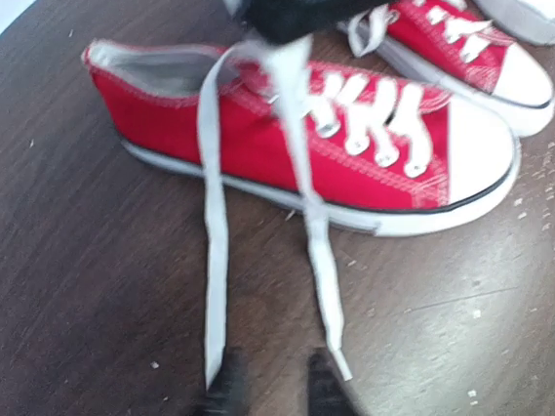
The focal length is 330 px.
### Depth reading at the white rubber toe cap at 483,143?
14.9 centimeters

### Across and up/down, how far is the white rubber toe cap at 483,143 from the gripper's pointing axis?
right: 11.0 centimeters and up: 4.9 centimeters

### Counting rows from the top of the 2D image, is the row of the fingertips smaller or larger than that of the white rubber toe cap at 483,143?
larger

